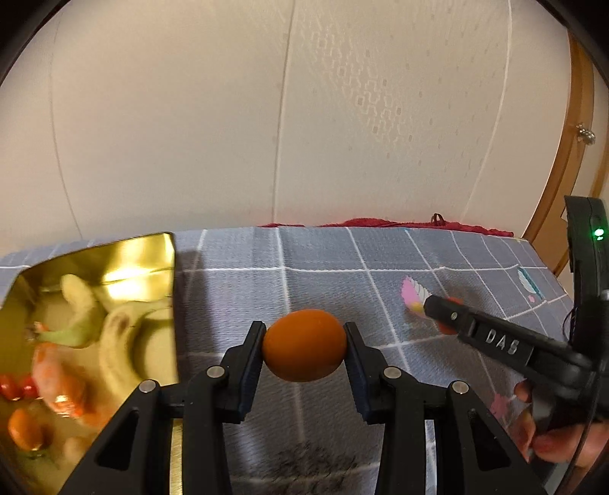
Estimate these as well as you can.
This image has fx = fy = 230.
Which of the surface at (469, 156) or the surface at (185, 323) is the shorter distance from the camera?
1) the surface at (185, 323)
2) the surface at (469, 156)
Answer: 1)
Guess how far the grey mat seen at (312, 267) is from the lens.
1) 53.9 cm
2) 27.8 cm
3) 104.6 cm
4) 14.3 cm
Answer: 2)
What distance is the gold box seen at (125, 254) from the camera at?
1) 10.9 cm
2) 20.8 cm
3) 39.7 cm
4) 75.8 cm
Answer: 2)
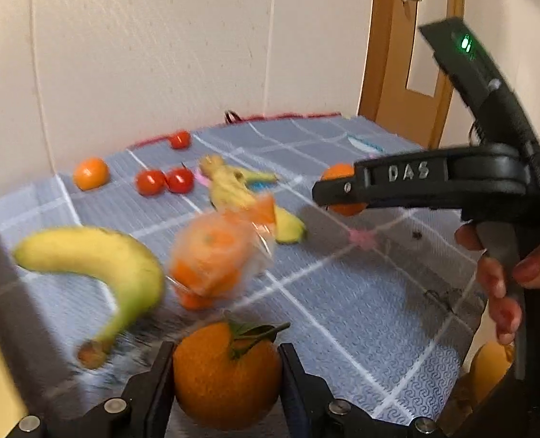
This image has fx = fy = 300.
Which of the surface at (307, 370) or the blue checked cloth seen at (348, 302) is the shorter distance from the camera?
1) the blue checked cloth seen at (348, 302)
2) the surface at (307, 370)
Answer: 2)
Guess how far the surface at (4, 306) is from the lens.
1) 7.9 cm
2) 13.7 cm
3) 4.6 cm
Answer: 2)
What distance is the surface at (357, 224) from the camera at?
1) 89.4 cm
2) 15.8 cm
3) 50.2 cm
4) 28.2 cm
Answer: 4)
